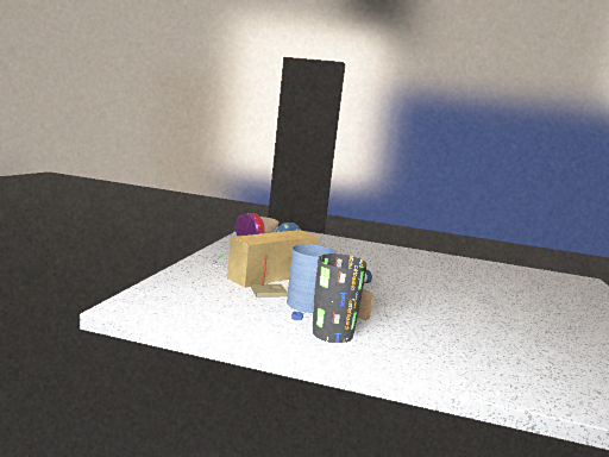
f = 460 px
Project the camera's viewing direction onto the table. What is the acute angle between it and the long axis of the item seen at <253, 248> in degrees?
45°
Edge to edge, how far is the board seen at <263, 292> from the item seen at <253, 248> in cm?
0.8 cm
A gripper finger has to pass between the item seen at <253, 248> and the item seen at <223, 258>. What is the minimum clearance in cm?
7.7 cm
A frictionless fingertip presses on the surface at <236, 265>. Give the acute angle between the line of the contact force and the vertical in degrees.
90°
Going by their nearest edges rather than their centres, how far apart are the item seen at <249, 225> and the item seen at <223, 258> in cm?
12.4 cm
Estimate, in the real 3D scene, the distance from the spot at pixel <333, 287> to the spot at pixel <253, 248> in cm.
26.5 cm
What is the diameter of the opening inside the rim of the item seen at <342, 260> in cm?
7.8 cm
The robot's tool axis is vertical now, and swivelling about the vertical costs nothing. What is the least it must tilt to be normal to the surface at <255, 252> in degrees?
90°
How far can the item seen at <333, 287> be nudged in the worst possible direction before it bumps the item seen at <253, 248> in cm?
20.3 cm
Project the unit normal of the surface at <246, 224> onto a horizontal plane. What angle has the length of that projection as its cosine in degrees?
1°
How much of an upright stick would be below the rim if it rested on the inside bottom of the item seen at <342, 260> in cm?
12.1 cm
